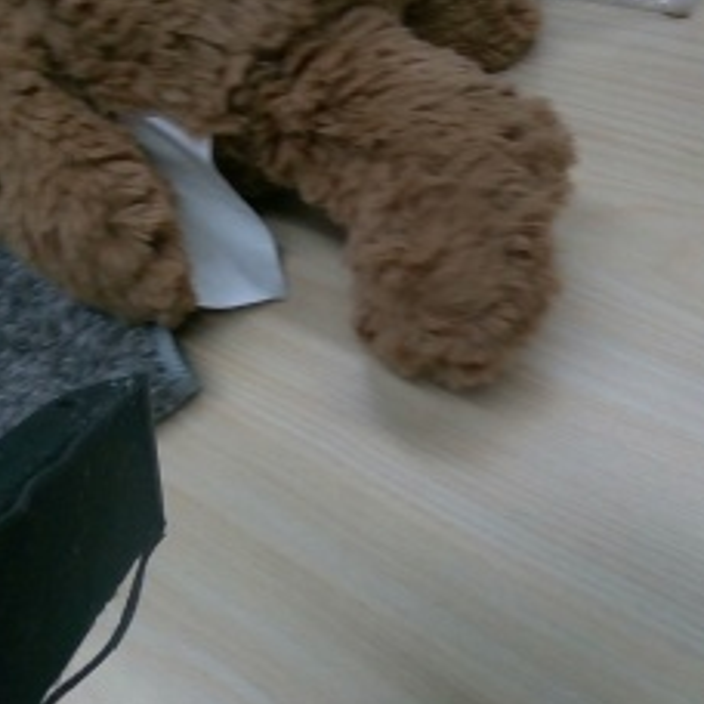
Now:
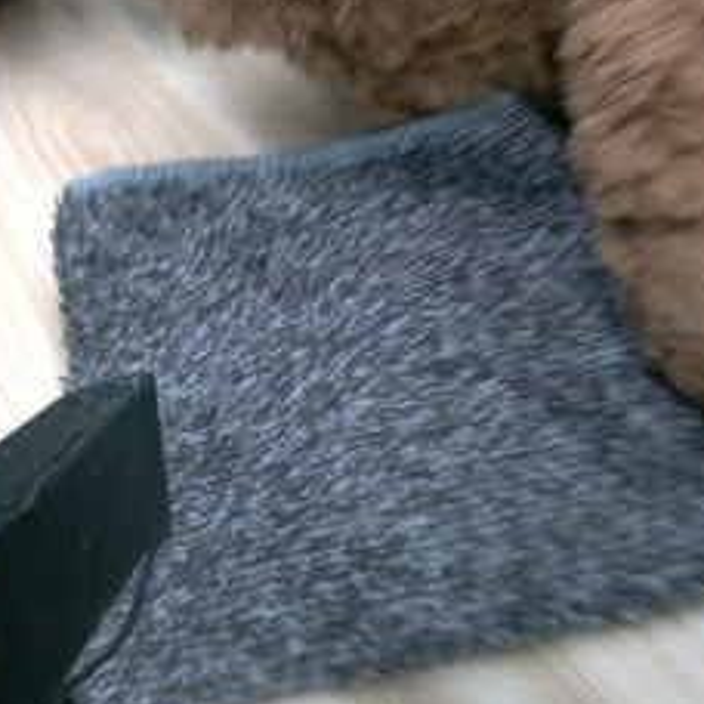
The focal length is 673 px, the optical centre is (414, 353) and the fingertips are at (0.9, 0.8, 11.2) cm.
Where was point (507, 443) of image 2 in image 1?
out of view
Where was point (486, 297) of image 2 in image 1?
out of view
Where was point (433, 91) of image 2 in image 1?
out of view
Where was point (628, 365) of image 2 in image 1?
[75, 307]
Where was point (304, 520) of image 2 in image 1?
out of view
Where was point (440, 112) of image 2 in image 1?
out of view
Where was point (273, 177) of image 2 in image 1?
out of view
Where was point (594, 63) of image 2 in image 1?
out of view
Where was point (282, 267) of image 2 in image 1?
out of view
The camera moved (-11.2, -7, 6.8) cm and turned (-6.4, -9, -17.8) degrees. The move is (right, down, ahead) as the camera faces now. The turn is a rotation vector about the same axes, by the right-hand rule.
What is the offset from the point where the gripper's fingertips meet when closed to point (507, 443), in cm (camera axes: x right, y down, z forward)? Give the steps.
Same point in image 1: out of view, so can't triangulate
Estimated depth ≈ 15.0 cm
Right of the camera = (x - centre x) * depth / focal length = (507 - 414) * 15.0 / 673 = 2.1 cm
Down from the camera = (y - centre y) * depth / focal length = (443 - 353) * 15.0 / 673 = 2.0 cm
From the fingertips = (right, down, depth) - fingertips = (2.1, 2.0, 15.0) - (0.9, 0.8, 11.2) = (1.2, 1.2, 3.8) cm
Between the fingers? no
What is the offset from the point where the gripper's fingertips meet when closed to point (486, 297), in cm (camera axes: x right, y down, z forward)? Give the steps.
Same point in image 1: out of view, so can't triangulate
Estimated depth ≈ 16.9 cm
Right of the camera = (x - centre x) * depth / focal length = (486 - 414) * 16.9 / 673 = 1.8 cm
Down from the camera = (y - centre y) * depth / focal length = (297 - 353) * 16.9 / 673 = -1.4 cm
From the fingertips = (right, down, depth) - fingertips = (1.8, -1.4, 16.9) - (0.9, 0.8, 11.2) = (0.9, -2.2, 5.7) cm
Between the fingers? no
